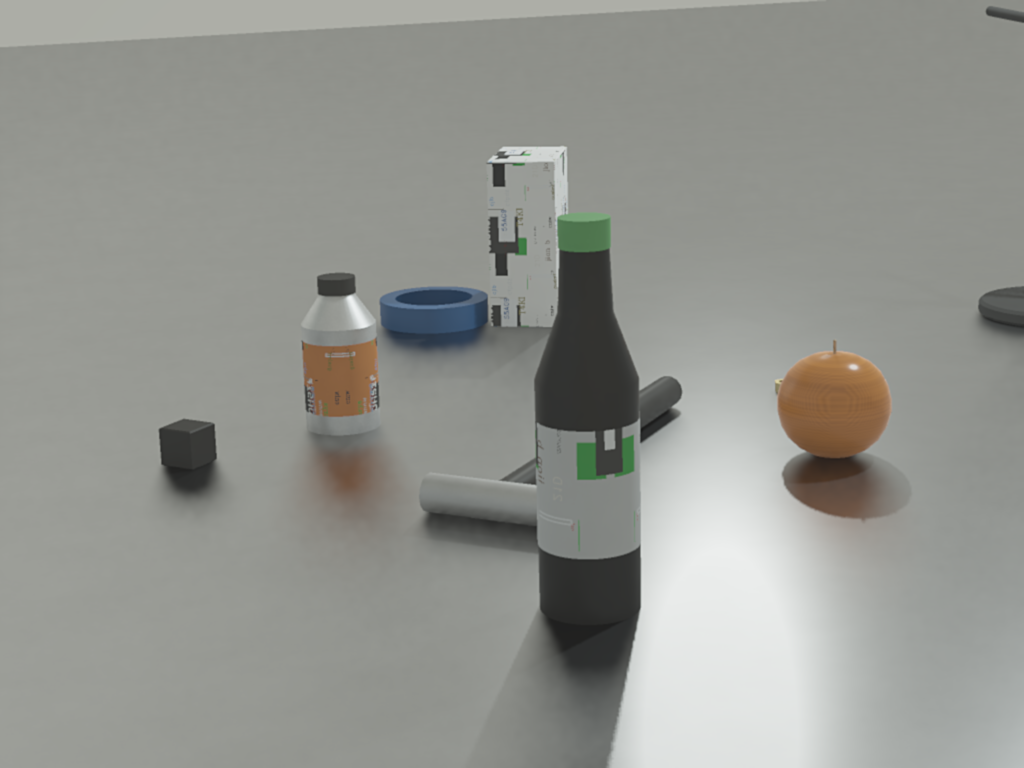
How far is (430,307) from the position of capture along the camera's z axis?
5.947 ft

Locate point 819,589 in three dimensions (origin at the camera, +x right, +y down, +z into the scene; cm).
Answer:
(18.3, 12.2, 112.9)

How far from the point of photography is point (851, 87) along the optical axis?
386.7 centimetres

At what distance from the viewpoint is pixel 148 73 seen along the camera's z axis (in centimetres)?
461.6

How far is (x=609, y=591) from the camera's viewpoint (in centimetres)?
108.1

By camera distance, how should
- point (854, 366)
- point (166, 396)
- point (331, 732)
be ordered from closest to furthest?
point (331, 732)
point (854, 366)
point (166, 396)

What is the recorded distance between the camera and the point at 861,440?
1.358m

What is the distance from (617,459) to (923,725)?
22.8 cm

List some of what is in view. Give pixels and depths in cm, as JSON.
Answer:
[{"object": "block", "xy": [187, 444], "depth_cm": 139.5}]

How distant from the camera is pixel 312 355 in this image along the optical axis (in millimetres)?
1470

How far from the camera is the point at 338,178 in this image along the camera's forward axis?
9.253ft

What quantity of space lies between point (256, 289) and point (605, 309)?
40.80 inches

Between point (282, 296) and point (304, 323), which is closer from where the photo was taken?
point (304, 323)

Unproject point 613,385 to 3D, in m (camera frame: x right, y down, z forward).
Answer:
(0.056, 0.001, 1.053)

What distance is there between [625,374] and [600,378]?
1.7 centimetres

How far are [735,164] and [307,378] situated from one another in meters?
1.492

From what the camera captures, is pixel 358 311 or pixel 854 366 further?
pixel 358 311

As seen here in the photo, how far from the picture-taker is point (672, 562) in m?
1.181
